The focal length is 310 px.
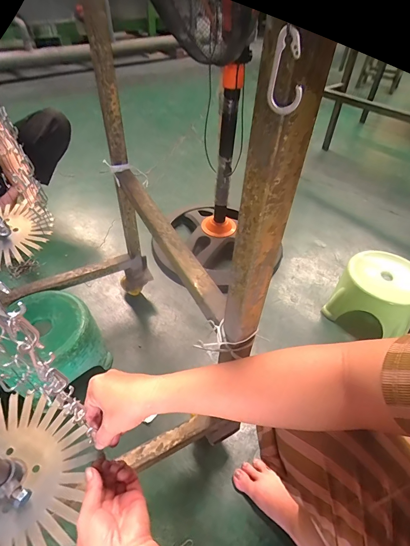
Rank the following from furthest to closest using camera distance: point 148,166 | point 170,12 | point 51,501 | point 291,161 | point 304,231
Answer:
1. point 148,166
2. point 304,231
3. point 170,12
4. point 51,501
5. point 291,161

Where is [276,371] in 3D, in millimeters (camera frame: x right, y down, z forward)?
(72, 100, 311)

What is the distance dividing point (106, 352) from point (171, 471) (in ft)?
1.006

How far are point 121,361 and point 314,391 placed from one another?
613 mm

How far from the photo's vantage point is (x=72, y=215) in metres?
1.224

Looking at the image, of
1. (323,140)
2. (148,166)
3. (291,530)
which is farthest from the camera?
(323,140)

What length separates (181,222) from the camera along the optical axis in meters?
1.191

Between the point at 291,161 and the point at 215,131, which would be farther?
the point at 215,131

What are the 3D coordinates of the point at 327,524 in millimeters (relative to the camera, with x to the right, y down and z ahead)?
(138, 284, 346)

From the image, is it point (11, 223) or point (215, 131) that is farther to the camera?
point (215, 131)

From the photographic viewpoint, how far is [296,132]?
0.190m

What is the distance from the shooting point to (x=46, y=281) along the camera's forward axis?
0.760 metres

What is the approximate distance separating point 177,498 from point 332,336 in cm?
58.1

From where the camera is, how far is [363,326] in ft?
2.849

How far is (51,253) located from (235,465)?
0.853 meters

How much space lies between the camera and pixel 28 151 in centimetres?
96.7

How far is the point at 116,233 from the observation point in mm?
1153

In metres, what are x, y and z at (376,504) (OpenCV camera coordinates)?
(0.181, 0.244, 0.323)

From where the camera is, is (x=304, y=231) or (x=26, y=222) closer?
(x=26, y=222)

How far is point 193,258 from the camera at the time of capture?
46.3cm

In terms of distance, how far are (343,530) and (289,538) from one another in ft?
0.973

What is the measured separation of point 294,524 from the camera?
53.7 centimetres

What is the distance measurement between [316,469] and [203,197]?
138.3 cm
